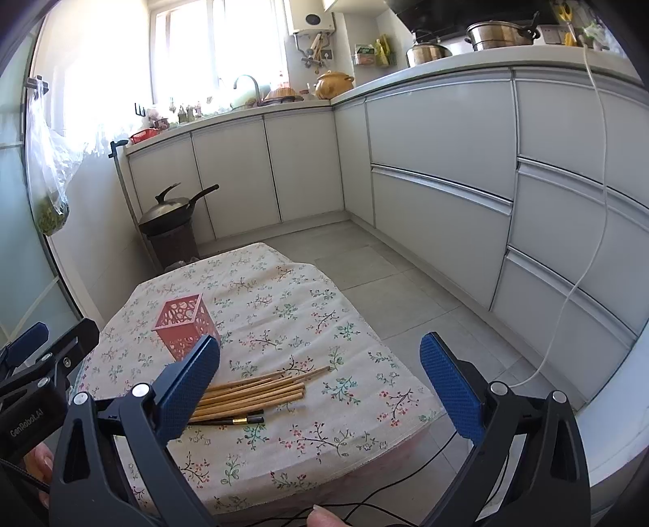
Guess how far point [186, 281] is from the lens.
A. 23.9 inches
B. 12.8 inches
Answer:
A
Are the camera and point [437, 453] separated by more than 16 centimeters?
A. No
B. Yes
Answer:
B
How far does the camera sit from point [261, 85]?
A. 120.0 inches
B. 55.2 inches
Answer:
B
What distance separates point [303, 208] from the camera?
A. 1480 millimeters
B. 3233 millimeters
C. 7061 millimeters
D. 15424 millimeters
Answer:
A
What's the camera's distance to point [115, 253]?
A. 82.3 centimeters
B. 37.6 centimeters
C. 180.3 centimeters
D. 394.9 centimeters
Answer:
A
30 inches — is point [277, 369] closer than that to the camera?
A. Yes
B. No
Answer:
A
